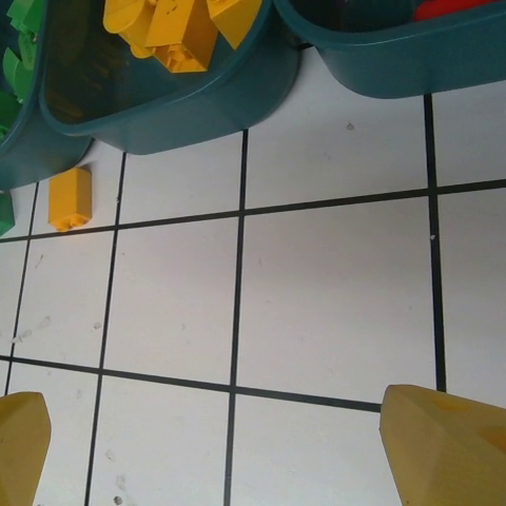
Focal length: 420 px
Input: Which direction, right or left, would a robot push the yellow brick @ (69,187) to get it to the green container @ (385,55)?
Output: right
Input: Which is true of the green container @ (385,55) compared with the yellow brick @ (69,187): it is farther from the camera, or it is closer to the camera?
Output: closer
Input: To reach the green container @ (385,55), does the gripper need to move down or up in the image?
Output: up
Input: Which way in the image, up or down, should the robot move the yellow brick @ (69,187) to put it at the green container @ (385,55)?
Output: up
